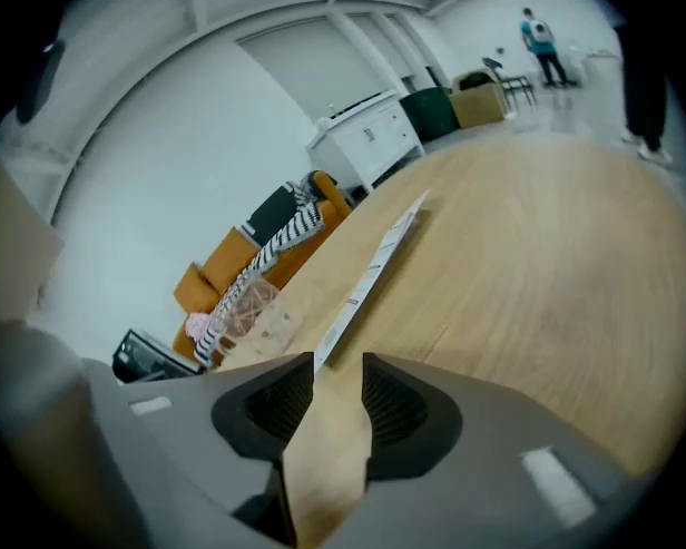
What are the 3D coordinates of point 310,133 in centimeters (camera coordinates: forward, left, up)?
(143.3, 33.5, 146.9)

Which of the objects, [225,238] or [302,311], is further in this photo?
[225,238]

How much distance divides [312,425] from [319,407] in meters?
0.018

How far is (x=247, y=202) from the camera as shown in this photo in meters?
1.409

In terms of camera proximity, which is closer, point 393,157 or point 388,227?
point 388,227

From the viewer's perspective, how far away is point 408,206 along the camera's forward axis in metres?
0.236

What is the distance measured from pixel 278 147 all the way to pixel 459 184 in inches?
70.85

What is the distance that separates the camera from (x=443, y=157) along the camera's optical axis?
0.271 metres

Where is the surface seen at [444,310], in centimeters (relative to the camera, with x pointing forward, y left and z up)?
(11.5, -7.6, -2.7)

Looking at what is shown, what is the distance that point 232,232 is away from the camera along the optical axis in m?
1.329

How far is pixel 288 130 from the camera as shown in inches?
52.70

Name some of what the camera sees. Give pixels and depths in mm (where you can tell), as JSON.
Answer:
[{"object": "long white paper strip", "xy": [370, 276], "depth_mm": 167}, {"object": "clear glass cup", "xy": [253, 320]}]

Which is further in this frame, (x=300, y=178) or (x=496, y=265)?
(x=300, y=178)

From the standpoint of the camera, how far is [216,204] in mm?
1281

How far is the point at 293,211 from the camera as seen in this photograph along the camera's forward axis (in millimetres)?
1497

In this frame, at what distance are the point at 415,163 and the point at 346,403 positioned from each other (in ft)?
1.491

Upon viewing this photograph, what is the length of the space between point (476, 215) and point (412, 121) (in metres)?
2.677

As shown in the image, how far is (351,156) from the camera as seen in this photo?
1.255 meters
